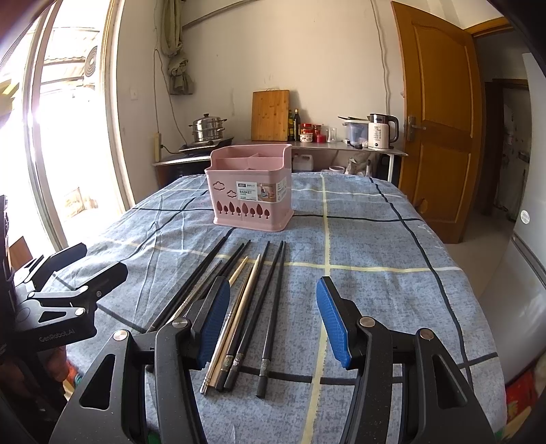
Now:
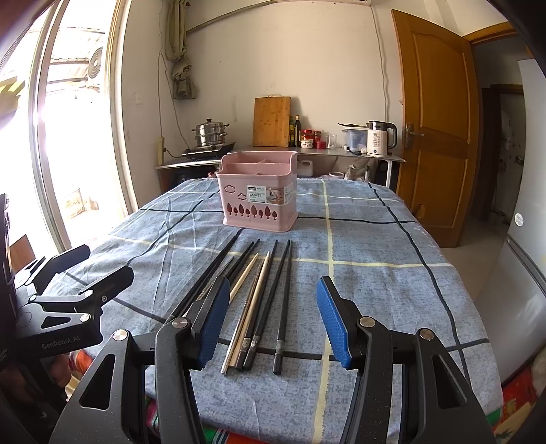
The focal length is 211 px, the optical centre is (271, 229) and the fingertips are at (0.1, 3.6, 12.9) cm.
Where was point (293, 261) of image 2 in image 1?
[285, 266]
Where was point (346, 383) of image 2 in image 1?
[338, 409]
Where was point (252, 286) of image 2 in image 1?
[239, 294]
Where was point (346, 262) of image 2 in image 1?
[345, 266]
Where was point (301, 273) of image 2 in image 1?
[293, 279]
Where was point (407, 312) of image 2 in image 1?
[412, 326]
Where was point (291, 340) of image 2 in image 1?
[278, 358]
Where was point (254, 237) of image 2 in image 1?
[245, 238]
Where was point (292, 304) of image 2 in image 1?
[281, 316]
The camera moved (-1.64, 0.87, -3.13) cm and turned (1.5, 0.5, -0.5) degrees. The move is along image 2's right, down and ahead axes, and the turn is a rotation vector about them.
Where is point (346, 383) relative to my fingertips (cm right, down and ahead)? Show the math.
Same point in image 1: (338, 409)
Lens distortion: too large to triangulate
Depth ≈ 14.1 cm
Right of the camera ≈ 6.7 cm
Down from the camera ≈ 13.6 cm
From the fingertips = (right, down, depth) - fingertips = (6.7, 13.6, 14.1) - (0.1, 3.6, 12.9) = (6.6, 10.0, 1.2) cm
Between the fingers? no
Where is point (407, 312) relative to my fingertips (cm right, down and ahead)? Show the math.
Same point in image 1: (412, 326)
Lens distortion: too large to triangulate
Depth ≈ 20.0 cm
Right of the camera ≈ 16.5 cm
Down from the camera ≈ 10.0 cm
From the fingertips = (right, down, depth) - fingertips = (16.5, 10.0, 20.0) - (0.1, 3.6, 12.9) = (16.4, 6.4, 7.1) cm
Between the fingers? no
